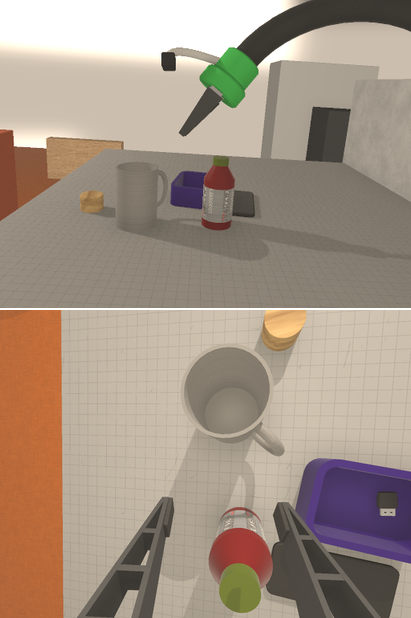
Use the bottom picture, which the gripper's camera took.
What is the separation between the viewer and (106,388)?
0.983 feet

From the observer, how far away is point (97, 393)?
303mm

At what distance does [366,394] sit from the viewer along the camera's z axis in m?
0.246

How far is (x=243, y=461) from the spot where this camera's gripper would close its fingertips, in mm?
171

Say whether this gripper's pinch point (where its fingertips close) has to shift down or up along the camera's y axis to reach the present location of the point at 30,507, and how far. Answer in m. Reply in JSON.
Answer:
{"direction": "down", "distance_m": 0.274}

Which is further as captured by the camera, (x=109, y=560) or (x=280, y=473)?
(x=109, y=560)

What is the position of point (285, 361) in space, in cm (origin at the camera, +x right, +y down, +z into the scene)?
(10.0, -12.7, 25.8)

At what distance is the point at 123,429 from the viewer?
299 mm

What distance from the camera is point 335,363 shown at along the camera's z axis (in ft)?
0.819

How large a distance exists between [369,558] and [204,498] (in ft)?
0.703

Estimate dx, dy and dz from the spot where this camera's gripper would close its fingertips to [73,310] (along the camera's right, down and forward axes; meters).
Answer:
(-0.200, -0.243, 0.192)

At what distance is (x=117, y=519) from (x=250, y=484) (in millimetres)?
198

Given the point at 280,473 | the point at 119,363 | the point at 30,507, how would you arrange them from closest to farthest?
1. the point at 280,473
2. the point at 119,363
3. the point at 30,507

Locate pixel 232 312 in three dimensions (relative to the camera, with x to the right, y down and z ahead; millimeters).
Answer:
(35, -193, 266)

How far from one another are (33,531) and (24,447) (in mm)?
576

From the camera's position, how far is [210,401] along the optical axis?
0.272 meters

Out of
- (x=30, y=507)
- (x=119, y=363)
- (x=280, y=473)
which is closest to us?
(x=280, y=473)

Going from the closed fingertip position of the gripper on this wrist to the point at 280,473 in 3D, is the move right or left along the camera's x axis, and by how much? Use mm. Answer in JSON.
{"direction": "right", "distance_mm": 86}

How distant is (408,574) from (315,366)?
0.272 metres

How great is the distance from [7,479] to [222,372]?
1.885 m

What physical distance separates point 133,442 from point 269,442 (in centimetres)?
19.7

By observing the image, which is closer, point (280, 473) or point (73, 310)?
point (280, 473)

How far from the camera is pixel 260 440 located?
0.240 metres

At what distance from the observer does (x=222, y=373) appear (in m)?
0.218

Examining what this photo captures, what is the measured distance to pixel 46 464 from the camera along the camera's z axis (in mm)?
1400

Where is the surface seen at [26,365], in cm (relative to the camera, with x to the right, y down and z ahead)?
(-118.3, -65.1, 138.5)
